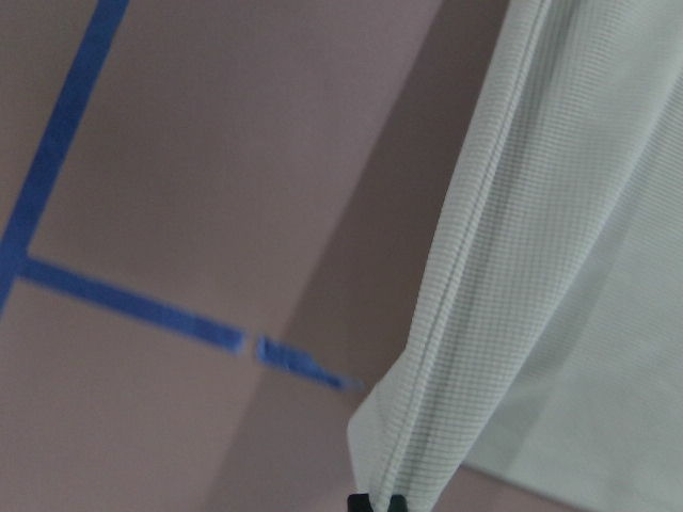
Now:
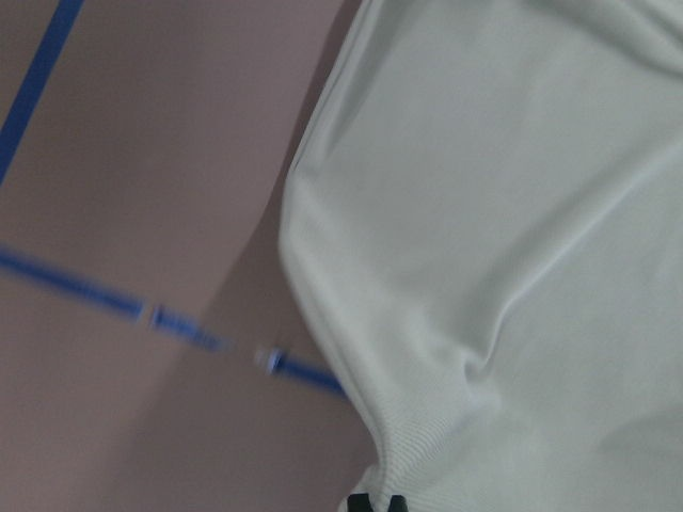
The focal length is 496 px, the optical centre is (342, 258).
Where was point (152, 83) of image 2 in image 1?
[237, 58]
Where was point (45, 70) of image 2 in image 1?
[95, 48]
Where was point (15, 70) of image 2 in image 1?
[56, 51]
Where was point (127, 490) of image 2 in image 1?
out of view
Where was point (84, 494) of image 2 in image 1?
out of view
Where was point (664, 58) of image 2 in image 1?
out of view
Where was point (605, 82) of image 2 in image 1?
out of view
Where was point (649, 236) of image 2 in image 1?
out of view
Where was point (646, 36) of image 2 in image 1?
out of view
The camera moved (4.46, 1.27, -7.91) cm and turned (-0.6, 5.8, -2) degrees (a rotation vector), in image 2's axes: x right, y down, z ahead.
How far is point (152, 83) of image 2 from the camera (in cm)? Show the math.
In image 1: (237, 58)
Lens distortion: small
Without the rotation = (237, 58) rotated by (0.6, -5.8, 2) degrees = (190, 42)
Shift in y = 42 - 83 = -41 px
Pixels from centre = 42 - 258 = -216 px
Depth = (focal length * move down - pixels from centre * move ahead) / shift = (496 * 1.27 - (-216) * (-7.91)) / (-41) = (629.92 - 1708.56) / (-41) = -1078.64 / (-41) = 26.3 cm
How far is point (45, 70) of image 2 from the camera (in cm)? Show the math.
In image 1: (95, 48)
Lens distortion: small
Without the rotation = (95, 48) rotated by (0.6, -5.8, 2) degrees = (36, 19)
Shift in y = 19 - 70 = -51 px
Pixels from centre = 19 - 258 = -239 px
Depth = (focal length * move down - pixels from centre * move ahead) / shift = (496 * 1.27 - (-239) * (-7.91)) / (-51) = (629.92 - 1890.49) / (-51) = -1260.57 / (-51) = 24.7 cm
